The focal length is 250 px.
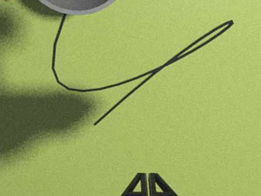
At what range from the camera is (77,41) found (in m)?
0.286

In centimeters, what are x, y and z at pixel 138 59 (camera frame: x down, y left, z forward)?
(-4.5, -0.9, 29.8)

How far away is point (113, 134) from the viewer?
35.5 cm

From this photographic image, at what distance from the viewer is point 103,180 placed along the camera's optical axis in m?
0.402

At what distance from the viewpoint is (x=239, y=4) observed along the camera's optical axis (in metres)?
0.267

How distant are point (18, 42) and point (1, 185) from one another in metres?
0.249

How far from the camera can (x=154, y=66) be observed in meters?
0.303

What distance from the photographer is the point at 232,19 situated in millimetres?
275

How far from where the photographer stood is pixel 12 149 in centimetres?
36.8

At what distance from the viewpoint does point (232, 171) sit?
0.393m

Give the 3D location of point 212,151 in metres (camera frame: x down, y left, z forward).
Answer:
(0.077, -0.119, 0.372)

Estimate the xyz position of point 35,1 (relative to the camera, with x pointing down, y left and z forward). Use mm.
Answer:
(-102, 101, 263)

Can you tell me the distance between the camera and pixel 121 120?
343 millimetres
